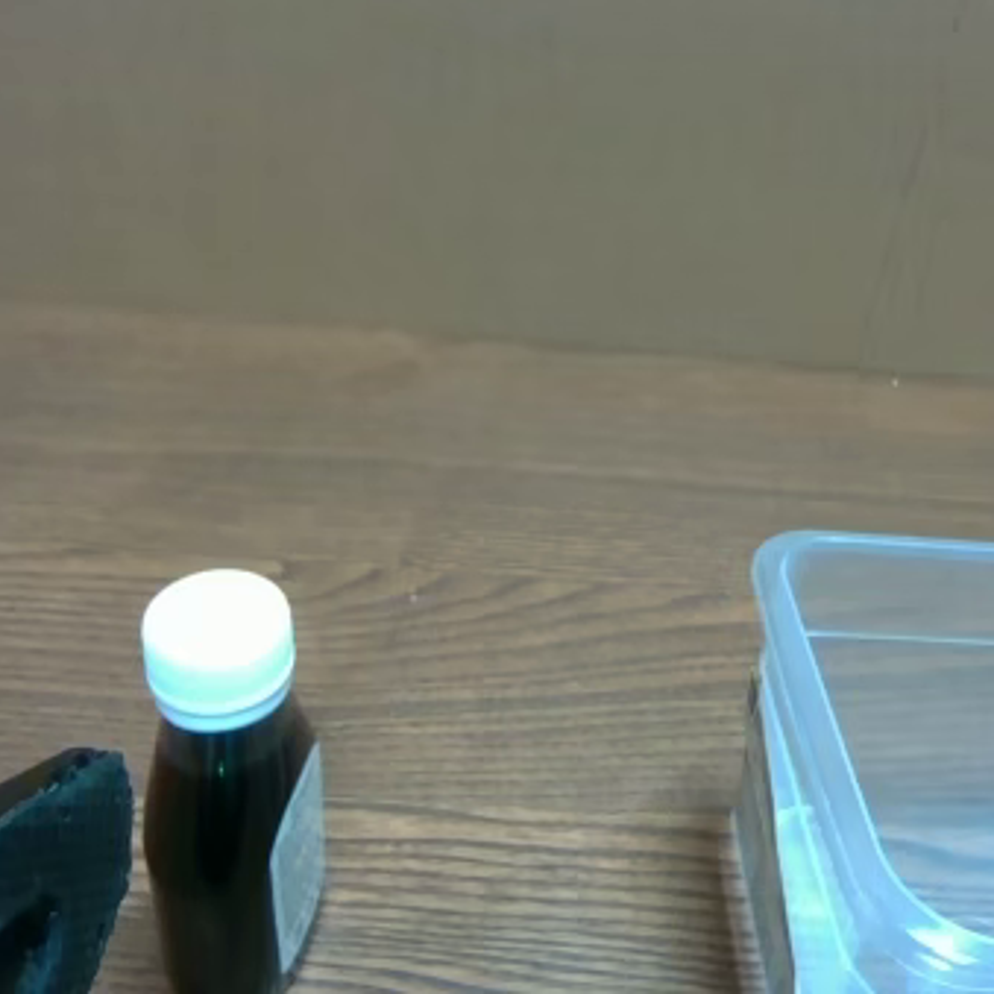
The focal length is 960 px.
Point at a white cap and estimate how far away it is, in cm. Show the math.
Pixel: (215, 623)
Edges: (144, 659), (292, 641)
Size in pixels = sqrt((292 - 144)^2 + (659 - 641)^2) = 149 px
True size: about 2.9 cm
Depth = focal length * true size / size in pixels = 960 * 2.9 / 149 = 18.7 cm
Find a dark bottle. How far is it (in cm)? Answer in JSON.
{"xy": [236, 778], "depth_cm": 19.9}
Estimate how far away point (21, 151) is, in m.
0.543
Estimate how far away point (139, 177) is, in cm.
55.3
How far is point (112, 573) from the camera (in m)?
0.375
